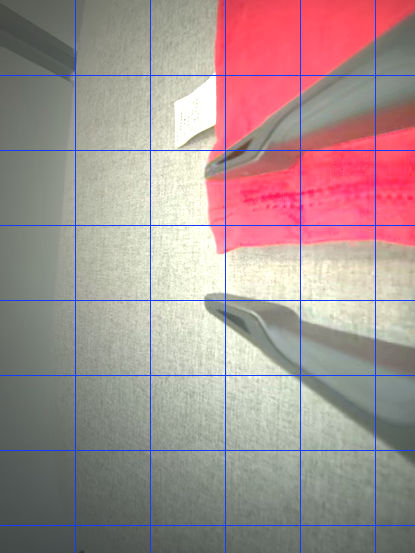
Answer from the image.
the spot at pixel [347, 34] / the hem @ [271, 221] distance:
7.1 cm
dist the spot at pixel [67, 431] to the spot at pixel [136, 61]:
27.2 cm
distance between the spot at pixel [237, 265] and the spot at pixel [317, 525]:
10.1 cm
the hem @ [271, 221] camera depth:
10.8 cm
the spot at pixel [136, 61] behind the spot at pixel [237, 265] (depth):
4.3 cm
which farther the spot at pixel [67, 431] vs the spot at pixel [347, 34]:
the spot at pixel [67, 431]
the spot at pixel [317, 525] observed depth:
10.7 cm
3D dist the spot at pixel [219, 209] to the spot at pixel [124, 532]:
20.6 cm
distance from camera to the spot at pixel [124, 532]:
18.1 cm
